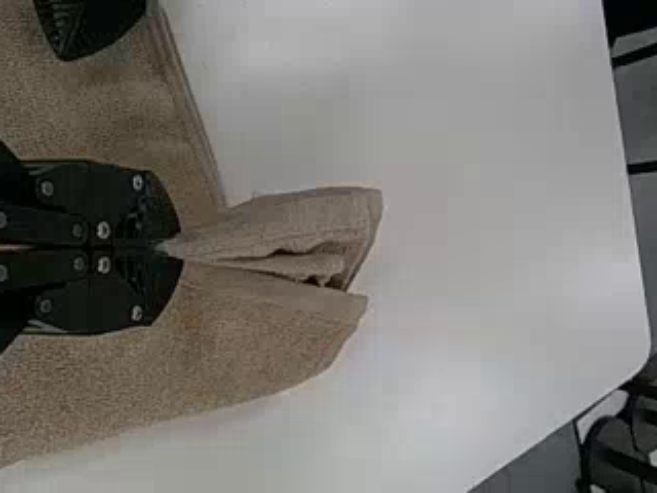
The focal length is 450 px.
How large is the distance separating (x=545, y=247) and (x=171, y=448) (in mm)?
385

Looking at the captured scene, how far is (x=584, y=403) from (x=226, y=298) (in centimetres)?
42.4

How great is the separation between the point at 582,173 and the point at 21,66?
1.650 feet

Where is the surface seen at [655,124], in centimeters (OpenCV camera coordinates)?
(150.0, -56.0, 201.2)

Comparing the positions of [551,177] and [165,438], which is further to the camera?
[551,177]

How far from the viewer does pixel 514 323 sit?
17.07 inches

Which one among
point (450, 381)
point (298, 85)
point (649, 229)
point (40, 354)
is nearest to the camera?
point (40, 354)

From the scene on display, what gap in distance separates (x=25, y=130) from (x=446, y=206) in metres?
0.311

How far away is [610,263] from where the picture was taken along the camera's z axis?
50.2 cm

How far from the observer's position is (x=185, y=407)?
11.11 inches

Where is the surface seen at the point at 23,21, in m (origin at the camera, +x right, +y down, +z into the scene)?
(-0.168, -0.124, 0.244)

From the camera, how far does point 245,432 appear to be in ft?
1.029

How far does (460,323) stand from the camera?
403mm

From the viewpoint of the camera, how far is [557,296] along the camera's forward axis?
0.461m

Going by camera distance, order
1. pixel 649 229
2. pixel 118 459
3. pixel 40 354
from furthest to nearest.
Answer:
1. pixel 649 229
2. pixel 118 459
3. pixel 40 354

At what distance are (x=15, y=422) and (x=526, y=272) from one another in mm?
423

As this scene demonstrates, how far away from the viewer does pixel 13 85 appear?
243mm

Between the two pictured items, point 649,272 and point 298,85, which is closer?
point 298,85

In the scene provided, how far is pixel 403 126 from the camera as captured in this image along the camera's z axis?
371 millimetres

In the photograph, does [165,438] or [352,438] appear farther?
[352,438]

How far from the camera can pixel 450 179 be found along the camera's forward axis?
395 mm

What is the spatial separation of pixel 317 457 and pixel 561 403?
28.4 cm

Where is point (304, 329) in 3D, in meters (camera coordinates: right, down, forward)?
(-0.016, 0.057, 0.304)
